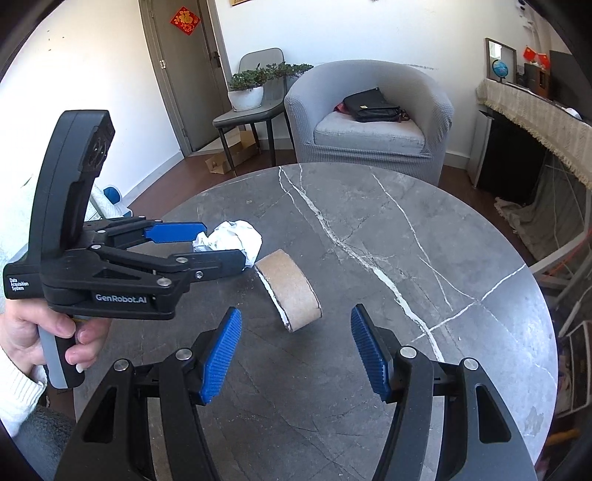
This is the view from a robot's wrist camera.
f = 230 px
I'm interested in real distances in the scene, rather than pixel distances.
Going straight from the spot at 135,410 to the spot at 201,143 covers 267.6 cm.
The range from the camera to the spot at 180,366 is 6.6 cm.
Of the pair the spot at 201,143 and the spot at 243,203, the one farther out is the spot at 201,143.
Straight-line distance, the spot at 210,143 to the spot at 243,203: 242.8 cm.
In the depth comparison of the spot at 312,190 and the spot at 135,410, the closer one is the spot at 135,410.
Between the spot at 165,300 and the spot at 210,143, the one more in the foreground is the spot at 165,300.
